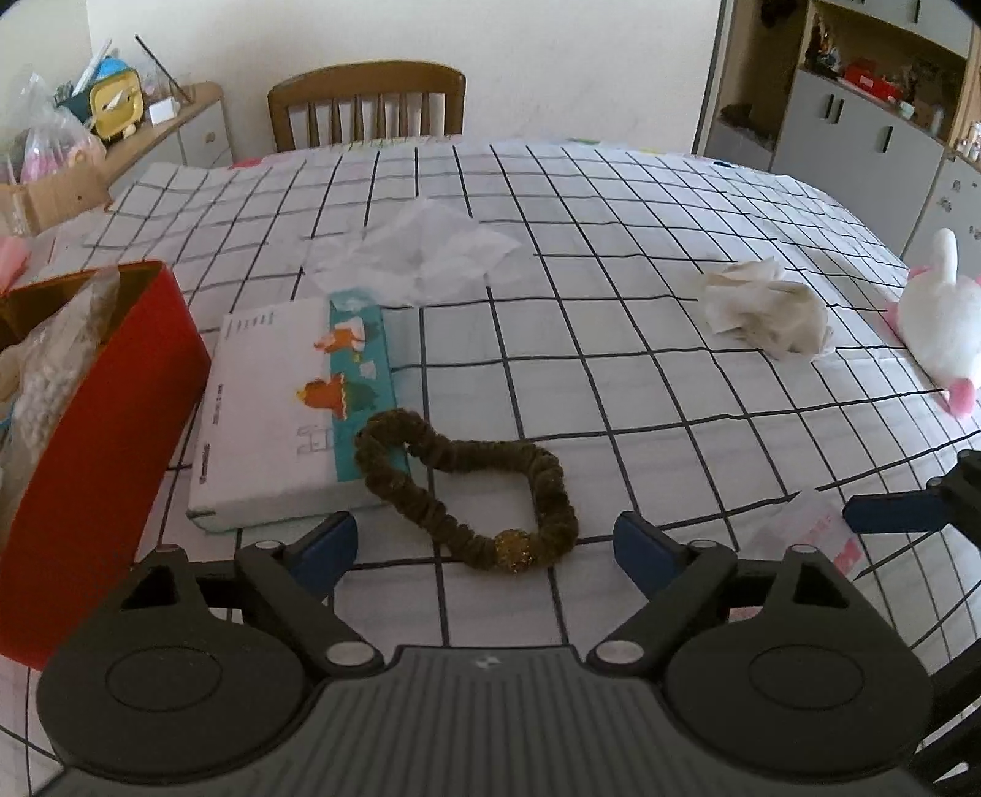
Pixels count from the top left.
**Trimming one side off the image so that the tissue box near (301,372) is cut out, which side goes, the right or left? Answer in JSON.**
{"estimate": "left"}

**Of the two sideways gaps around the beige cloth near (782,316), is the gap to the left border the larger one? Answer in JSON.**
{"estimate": "yes"}

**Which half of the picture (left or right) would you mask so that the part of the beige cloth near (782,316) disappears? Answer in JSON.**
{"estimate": "right"}

